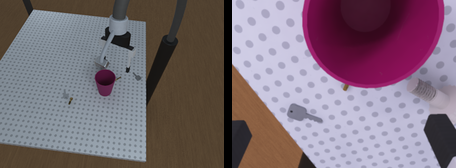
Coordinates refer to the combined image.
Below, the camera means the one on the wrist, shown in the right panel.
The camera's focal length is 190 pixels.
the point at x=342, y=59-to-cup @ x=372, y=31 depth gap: 2.3 in.
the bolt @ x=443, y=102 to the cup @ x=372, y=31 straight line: 4.6 in.
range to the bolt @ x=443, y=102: 8.5 in.
